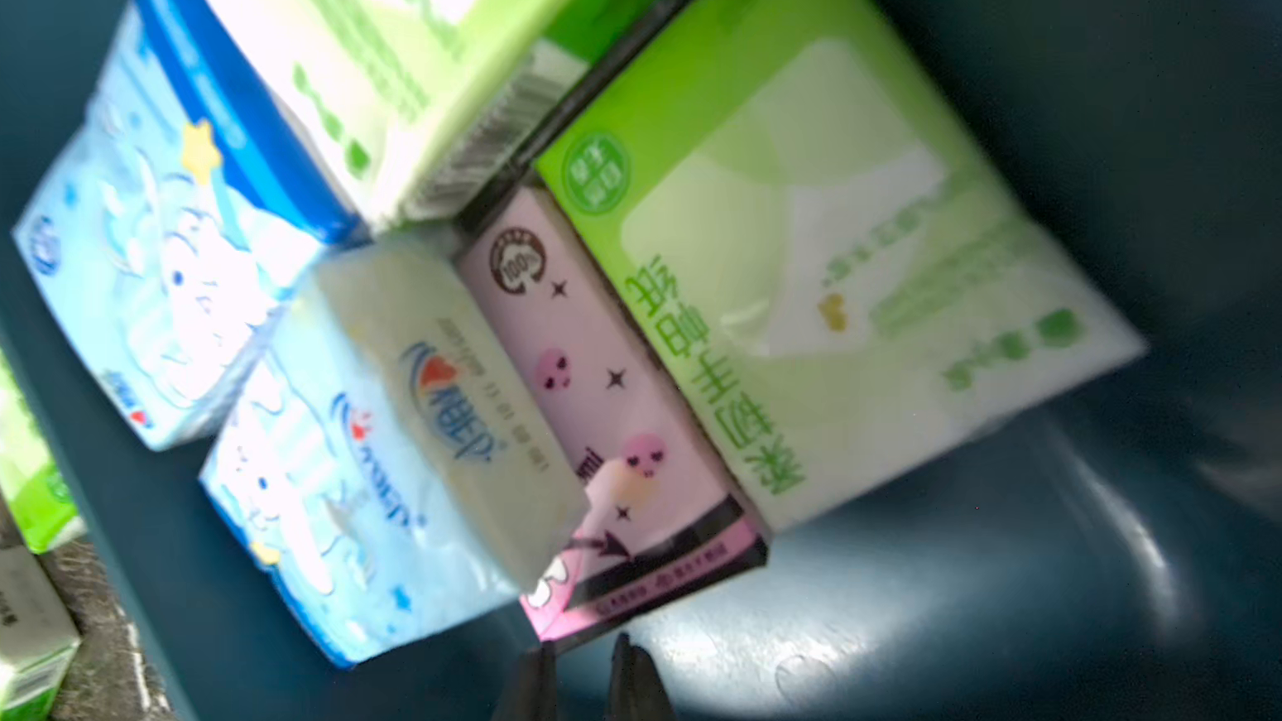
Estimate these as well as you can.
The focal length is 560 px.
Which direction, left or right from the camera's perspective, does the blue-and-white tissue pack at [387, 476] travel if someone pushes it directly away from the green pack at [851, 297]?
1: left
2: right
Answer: 1
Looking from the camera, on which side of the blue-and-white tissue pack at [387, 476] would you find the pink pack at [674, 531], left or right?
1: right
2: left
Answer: 1
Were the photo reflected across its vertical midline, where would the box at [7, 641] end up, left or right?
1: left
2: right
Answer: 2
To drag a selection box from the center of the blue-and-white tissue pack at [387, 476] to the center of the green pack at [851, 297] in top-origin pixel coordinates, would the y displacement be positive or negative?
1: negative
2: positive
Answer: 1
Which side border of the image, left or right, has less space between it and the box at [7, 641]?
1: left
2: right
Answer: 1
